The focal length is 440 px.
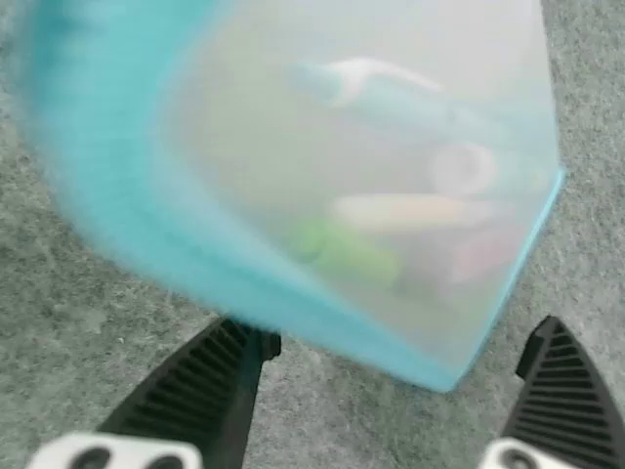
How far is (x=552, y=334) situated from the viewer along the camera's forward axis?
111 millimetres

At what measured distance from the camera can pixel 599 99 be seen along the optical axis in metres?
0.257

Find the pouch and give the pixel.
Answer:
(391,195)

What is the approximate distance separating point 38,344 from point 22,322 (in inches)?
0.41

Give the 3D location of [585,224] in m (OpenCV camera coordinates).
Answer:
(0.144, -0.006, 0.241)

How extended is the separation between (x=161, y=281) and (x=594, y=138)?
244 mm

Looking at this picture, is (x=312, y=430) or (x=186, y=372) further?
(x=312, y=430)

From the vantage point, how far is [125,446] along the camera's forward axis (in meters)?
0.071

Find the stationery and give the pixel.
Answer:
(341,252)

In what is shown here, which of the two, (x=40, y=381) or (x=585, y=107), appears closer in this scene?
(x=40, y=381)

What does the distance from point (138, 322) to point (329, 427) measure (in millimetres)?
94

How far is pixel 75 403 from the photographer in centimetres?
17.4

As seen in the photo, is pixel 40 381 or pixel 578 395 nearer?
pixel 578 395

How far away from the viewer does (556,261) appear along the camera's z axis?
0.767ft

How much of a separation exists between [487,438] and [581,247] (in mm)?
112

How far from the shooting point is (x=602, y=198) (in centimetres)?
24.6

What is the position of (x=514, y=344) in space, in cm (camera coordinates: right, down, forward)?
(9.6, 5.5, 22.1)

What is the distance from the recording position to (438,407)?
0.207 m

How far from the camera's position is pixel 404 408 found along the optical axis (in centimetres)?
20.3
